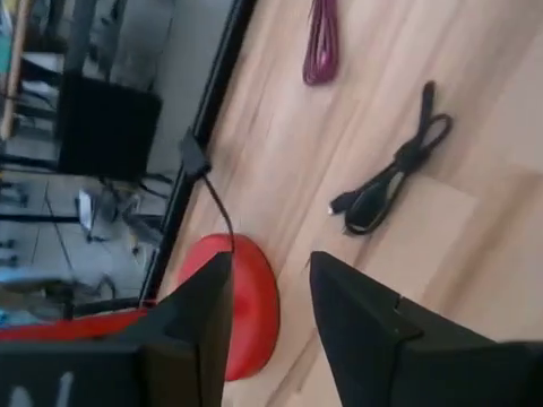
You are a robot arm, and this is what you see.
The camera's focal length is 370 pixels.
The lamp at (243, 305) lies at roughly 0.33 m from the camera.
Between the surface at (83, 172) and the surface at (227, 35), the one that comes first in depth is the surface at (227, 35).
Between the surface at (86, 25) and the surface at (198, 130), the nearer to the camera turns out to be the surface at (198, 130).
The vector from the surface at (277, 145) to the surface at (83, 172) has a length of 2.23 m.
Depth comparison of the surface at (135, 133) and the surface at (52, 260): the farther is the surface at (52, 260).
